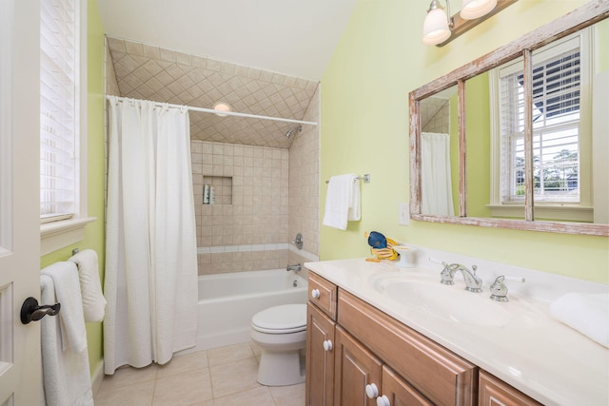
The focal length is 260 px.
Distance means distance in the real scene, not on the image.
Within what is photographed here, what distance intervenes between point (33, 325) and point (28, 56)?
0.66 meters

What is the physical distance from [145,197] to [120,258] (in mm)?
464

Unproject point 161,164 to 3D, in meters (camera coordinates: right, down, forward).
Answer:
(-1.08, -0.29, 1.94)

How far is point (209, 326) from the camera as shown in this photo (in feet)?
6.86

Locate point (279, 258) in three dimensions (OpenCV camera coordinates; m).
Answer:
(-0.31, 0.69, 3.20)

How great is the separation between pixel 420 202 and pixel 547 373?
3.01 ft

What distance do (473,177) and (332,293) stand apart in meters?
0.79

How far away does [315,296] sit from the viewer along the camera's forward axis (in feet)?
4.18

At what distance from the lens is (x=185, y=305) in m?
2.00

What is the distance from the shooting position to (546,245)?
2.82 ft

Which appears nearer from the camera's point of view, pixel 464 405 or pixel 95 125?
pixel 464 405

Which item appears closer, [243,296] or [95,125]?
[95,125]

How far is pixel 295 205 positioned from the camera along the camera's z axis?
10.0 ft

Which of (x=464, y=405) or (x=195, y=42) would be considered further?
(x=195, y=42)

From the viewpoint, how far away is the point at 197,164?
2904 mm

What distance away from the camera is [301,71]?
7.61ft

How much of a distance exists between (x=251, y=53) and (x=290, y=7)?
47 centimetres

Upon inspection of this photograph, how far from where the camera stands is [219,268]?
2.94 metres

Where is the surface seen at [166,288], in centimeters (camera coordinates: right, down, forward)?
(-102, 63, 190)

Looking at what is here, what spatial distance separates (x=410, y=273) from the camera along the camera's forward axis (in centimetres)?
119

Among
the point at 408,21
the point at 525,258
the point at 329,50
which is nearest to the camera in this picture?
the point at 525,258

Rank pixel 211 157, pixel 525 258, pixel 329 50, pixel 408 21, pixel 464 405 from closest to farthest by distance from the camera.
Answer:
pixel 464 405, pixel 525 258, pixel 408 21, pixel 329 50, pixel 211 157

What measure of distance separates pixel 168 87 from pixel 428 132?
213 cm
